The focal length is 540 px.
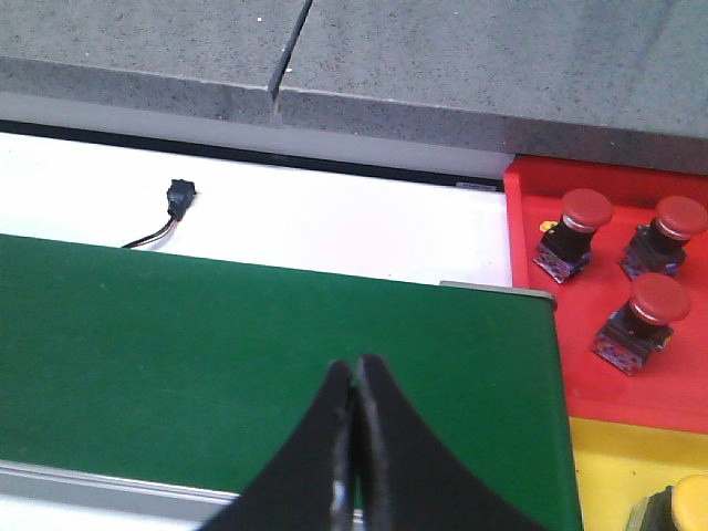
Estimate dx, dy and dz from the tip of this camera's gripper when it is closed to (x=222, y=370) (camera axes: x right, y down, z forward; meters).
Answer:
(-0.079, 0.038, 0.208)

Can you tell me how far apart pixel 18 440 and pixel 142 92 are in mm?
305

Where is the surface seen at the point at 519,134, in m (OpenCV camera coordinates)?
(0.143, -0.100, 0.463)

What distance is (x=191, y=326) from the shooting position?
341 mm

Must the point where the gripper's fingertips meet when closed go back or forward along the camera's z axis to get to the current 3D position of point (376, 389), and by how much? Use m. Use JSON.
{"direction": "back", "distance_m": 0.020}

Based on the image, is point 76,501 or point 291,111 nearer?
point 76,501

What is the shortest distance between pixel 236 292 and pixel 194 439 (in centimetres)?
9.7

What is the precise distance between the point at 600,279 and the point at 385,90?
0.792ft

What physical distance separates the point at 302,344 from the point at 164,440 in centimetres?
9.3

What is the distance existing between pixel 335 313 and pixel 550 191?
0.275 metres

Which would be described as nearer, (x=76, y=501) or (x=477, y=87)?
(x=76, y=501)

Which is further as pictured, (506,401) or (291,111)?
(291,111)

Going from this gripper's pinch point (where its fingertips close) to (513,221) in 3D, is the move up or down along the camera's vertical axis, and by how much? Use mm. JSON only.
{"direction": "up", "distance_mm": 58}

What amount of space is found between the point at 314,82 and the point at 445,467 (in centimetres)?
43.4

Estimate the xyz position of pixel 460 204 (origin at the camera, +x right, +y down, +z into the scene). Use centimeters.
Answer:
(10.5, -4.6, 51.7)

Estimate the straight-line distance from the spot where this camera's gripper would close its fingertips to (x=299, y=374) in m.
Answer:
0.215

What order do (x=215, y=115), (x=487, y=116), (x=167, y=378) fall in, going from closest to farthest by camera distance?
(x=167, y=378) → (x=487, y=116) → (x=215, y=115)

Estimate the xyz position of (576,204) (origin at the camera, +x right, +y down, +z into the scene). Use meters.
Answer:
(0.170, -0.037, 0.412)

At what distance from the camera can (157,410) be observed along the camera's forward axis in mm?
307

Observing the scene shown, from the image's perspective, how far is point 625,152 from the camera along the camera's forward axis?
18.20 inches

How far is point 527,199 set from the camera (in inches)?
20.43

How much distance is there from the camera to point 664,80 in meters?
0.494

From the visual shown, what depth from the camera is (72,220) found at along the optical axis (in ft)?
1.589

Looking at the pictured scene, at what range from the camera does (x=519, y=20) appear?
555 mm

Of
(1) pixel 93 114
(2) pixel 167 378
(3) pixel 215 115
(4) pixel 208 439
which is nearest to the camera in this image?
(4) pixel 208 439

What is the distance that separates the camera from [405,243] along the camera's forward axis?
0.484 m

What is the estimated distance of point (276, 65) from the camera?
1.578 feet
